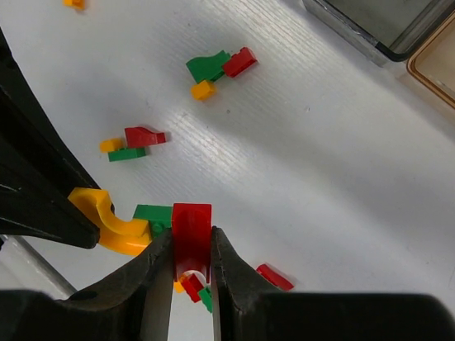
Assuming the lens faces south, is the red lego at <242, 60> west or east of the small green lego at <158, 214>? west
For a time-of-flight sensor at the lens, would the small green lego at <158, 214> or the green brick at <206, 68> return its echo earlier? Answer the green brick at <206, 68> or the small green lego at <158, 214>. the small green lego
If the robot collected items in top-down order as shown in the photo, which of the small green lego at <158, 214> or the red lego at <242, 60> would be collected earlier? the red lego
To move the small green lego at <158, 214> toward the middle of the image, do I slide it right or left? right
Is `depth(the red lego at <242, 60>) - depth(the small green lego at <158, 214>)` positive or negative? positive
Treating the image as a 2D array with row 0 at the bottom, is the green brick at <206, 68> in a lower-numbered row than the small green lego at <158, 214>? no
